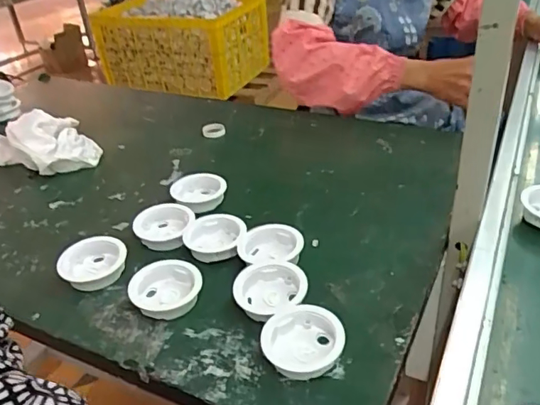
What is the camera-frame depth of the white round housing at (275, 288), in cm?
51.8
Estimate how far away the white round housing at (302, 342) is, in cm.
45.9
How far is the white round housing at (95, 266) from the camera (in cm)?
57.3
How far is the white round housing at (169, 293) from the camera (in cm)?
53.4
